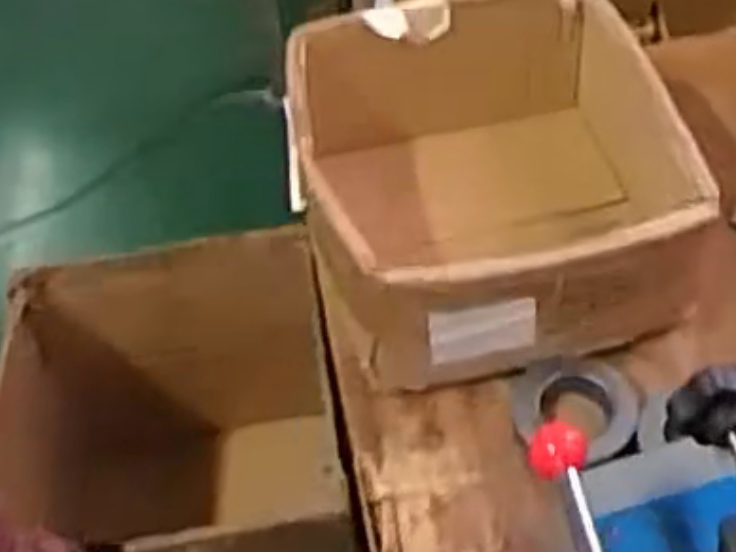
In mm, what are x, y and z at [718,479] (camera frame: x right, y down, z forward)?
(222, 130, 705)

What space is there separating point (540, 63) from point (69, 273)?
1.622 feet

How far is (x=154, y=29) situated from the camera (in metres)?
2.371

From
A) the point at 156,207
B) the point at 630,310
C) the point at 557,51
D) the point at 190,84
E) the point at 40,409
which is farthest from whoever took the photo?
the point at 190,84

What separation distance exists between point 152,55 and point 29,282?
51.18 inches

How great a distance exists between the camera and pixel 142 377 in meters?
1.271

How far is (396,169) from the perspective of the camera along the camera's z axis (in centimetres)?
115.5

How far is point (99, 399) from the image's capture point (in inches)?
49.45

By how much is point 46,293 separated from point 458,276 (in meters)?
0.452

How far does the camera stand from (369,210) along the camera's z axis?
1.133m

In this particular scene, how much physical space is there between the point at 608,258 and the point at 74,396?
61.9 cm

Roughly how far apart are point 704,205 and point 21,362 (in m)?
0.712

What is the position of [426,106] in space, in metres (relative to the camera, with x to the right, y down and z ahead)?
(0.059, -0.173, 1.143)

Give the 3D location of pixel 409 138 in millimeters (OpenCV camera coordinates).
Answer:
(43, -143, 1170)

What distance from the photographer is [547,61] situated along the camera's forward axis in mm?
1095

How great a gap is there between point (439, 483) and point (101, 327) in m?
0.428

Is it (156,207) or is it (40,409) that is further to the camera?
(156,207)

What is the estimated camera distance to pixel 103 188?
6.695ft

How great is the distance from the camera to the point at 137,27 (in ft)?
7.777

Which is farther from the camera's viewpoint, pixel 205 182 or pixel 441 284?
pixel 205 182

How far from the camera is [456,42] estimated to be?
1087mm

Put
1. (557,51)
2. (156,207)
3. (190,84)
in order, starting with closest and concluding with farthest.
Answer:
(557,51), (156,207), (190,84)

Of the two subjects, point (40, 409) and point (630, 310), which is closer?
point (630, 310)
